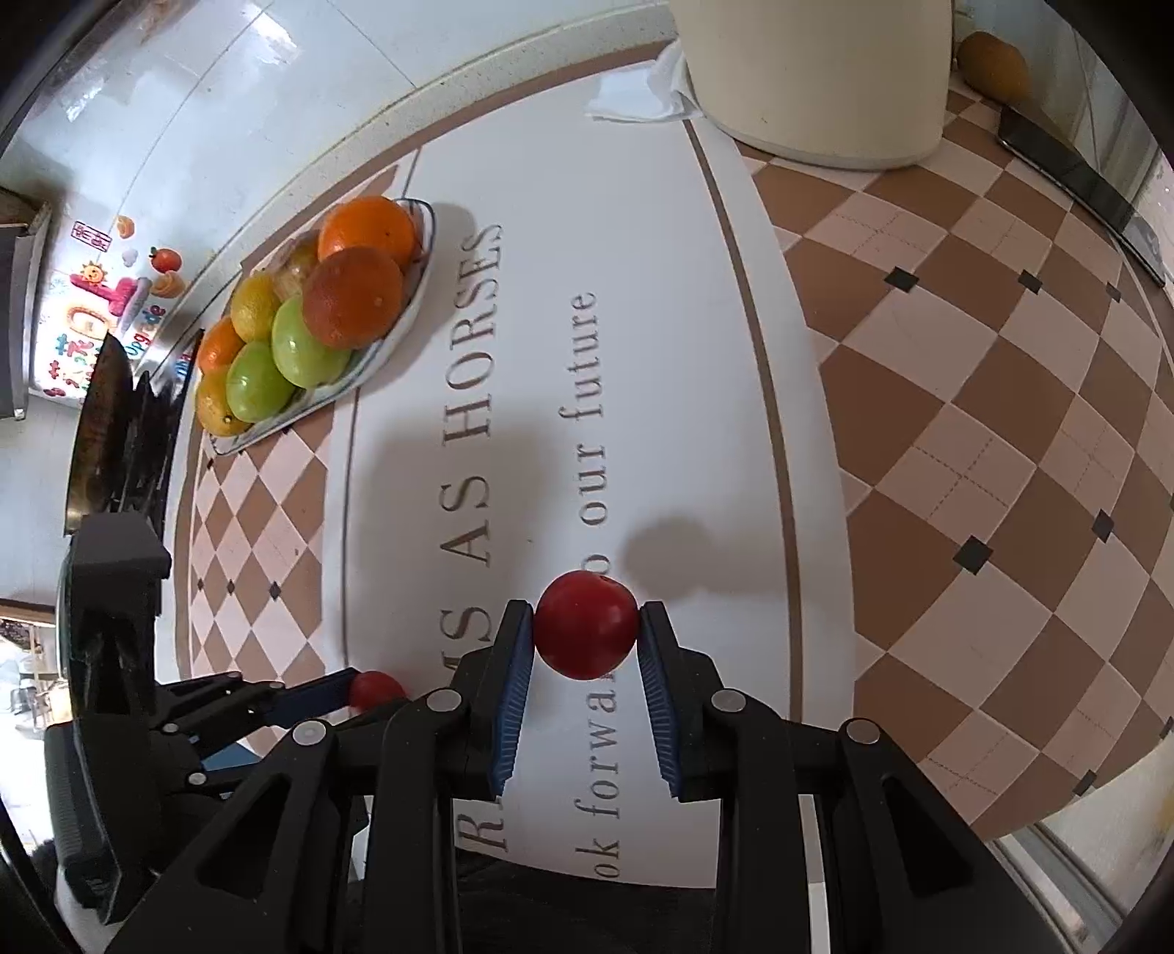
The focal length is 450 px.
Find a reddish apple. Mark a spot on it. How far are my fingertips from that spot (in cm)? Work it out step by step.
Where the fingertips would meet: pixel (587, 624), depth ≈ 12.9 cm
Reddish apple: pixel (585, 617), depth ≈ 10.8 cm
Forward = object depth − fingertip depth = 10.8 − 12.9 = -2.1 cm
Right of the fingertips ≈ -0.1 cm
Down from the fingertips ≈ -0.8 cm
Straight-line distance = √(forward² + right² + down²) = √((-2.1)² + (-0.1)² + (-0.8)²) = 2.2 cm
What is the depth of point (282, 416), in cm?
25.3
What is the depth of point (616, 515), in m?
0.17
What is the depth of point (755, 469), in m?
0.16
